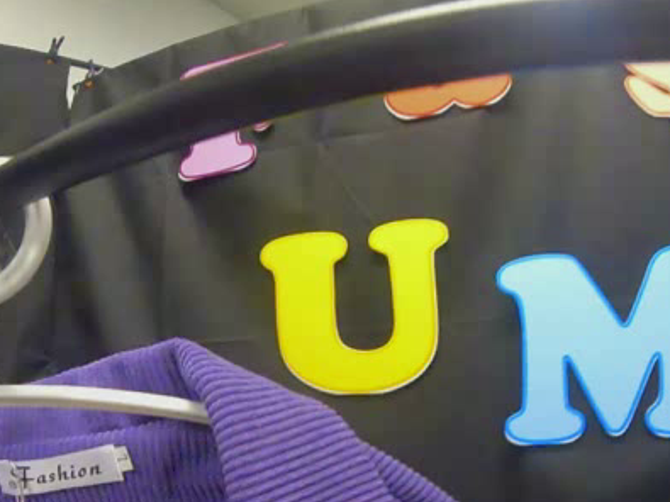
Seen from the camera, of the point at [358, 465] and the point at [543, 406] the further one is the point at [543, 406].
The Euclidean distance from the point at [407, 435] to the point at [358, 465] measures 61.7 cm.
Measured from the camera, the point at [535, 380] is 69.0 cm away.
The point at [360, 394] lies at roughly 79.3 cm from the camera.
